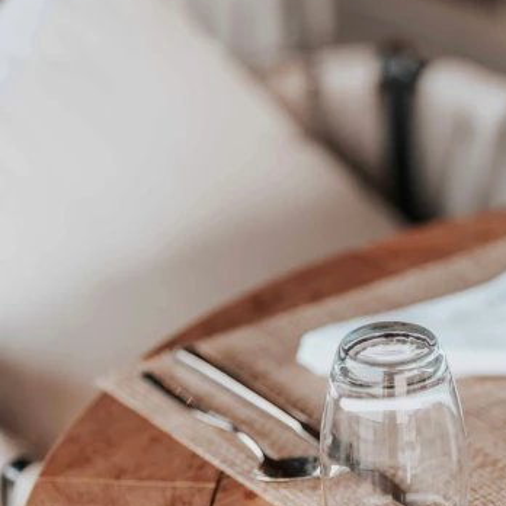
camera range to the metal spoon: 44.6 in
measured depth of the clear glass tumbler: 40.8 in
point [186, 300] → the clear glass tumbler located at [394, 455] length: 20.0 in
point [21, 372] minus point [176, 377] depth: 8.5 in
distance from camera to the silver knife located at [291, 423]: 45.5 in
